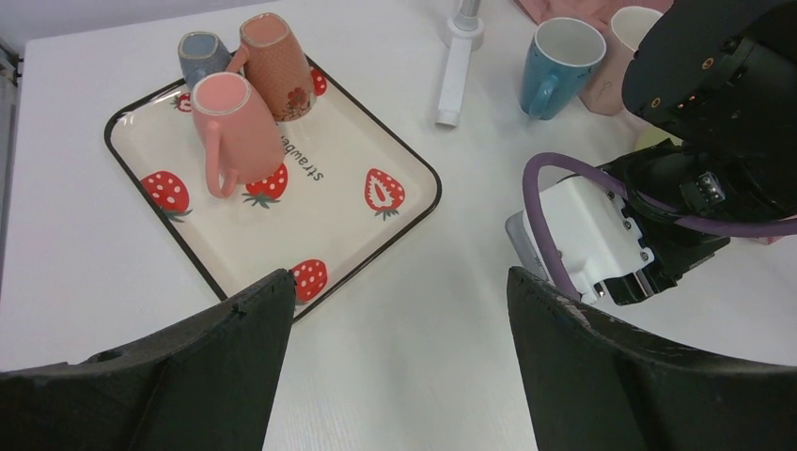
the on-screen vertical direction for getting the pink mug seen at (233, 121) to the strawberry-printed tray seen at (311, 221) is down
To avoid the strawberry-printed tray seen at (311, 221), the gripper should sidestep right.
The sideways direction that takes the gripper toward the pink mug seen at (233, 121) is left.
